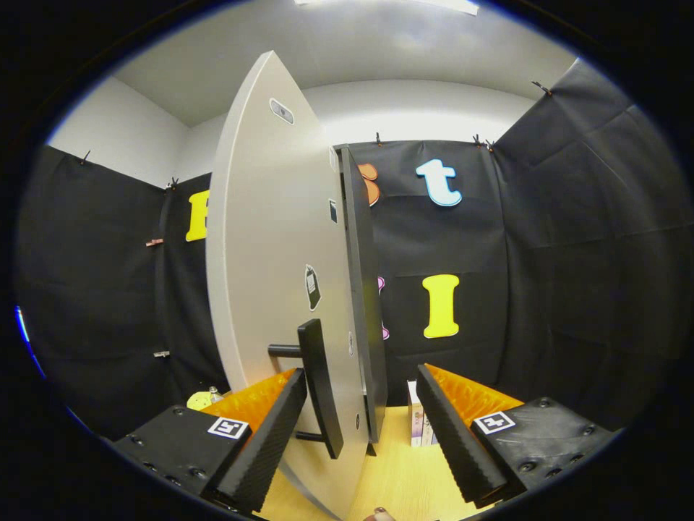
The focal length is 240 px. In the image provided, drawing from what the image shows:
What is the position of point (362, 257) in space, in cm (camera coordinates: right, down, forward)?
(3.1, -0.8, 46.7)

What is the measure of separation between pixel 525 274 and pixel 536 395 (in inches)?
22.33

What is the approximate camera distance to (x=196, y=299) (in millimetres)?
932

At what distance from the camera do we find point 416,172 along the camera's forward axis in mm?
920

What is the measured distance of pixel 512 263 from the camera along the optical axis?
81.0 cm

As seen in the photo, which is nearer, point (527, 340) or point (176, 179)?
point (527, 340)

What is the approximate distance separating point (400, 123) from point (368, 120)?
16.8 centimetres

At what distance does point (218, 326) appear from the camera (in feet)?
0.38

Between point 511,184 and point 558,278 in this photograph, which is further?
point 511,184

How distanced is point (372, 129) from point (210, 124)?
4.000 ft

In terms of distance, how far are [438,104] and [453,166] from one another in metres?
0.57

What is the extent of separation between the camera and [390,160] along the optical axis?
941 millimetres

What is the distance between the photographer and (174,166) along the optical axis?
47.06 inches

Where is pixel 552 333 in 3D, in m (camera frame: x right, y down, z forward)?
(0.711, 0.286, 0.550)

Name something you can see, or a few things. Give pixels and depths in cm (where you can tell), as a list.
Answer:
- cabinet [358,292]: 42.9 cm
- pale door [261,275]

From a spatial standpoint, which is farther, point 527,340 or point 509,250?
point 509,250

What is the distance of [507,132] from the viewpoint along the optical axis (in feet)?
2.34

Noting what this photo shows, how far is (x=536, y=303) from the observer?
66.1 centimetres
